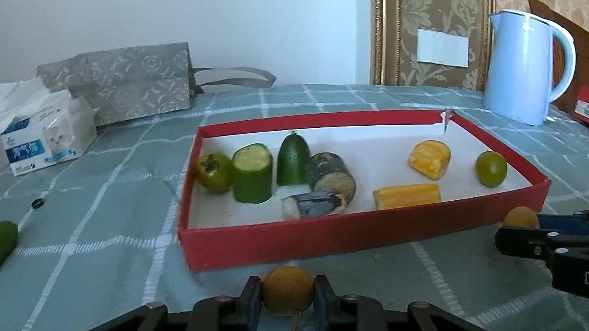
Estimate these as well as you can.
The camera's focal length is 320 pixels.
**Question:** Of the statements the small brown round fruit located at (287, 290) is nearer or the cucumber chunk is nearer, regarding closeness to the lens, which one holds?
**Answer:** The small brown round fruit is nearer.

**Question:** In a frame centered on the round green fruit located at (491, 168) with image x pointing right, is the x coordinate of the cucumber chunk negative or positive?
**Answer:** Negative.

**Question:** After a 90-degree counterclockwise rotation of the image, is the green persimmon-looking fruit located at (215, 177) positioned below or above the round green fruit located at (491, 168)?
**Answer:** Below.

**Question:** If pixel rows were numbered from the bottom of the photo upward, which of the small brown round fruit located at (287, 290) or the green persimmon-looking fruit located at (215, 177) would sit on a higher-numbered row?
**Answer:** The green persimmon-looking fruit.

